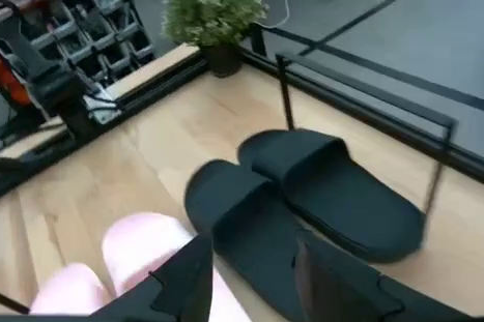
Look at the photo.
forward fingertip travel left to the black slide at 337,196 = 9.3 inches
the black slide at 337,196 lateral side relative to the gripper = Right
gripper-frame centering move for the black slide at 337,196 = 4.5 inches right, 3.1 inches down
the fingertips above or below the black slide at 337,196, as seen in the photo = Below
